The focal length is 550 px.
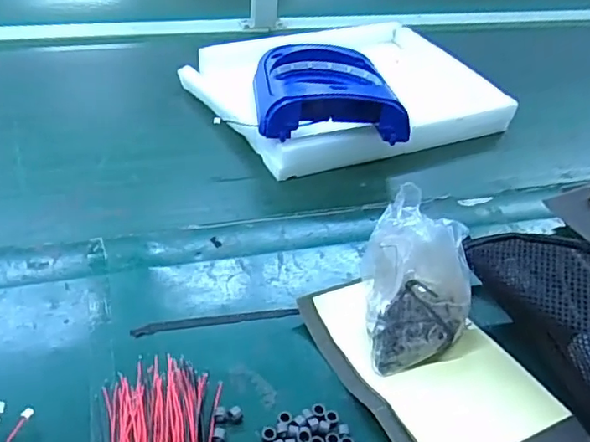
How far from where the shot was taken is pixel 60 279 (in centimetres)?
49.0

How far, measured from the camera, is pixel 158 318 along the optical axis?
46.7 centimetres

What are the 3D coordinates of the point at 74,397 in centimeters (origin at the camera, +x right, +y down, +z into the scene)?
(-16.3, 13.1, 40.2)

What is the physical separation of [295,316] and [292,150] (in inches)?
8.58

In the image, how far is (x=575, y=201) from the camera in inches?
22.69

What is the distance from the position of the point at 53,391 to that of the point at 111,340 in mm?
60

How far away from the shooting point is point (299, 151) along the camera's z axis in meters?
0.634

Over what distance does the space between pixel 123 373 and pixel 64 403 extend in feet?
0.151

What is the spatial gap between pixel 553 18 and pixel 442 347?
2.874 feet

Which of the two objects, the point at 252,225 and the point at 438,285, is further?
the point at 252,225

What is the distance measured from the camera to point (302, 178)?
0.651 m

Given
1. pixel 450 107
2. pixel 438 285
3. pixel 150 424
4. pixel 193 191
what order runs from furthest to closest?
1. pixel 450 107
2. pixel 193 191
3. pixel 438 285
4. pixel 150 424

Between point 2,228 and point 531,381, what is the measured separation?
19.50 inches

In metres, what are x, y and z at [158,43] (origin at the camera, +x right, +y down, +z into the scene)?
(-0.223, -0.292, 0.898)

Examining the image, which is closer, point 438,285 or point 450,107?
point 438,285

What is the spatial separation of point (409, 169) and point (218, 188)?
0.764 ft

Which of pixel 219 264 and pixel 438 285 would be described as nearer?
pixel 438 285

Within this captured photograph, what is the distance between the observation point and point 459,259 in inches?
16.81

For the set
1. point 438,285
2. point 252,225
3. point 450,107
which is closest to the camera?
point 438,285

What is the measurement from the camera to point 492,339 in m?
0.471

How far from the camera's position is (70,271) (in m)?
0.498

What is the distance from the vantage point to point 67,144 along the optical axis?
0.665 metres

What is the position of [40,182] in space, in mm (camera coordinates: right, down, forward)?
(-282, -43, 602)
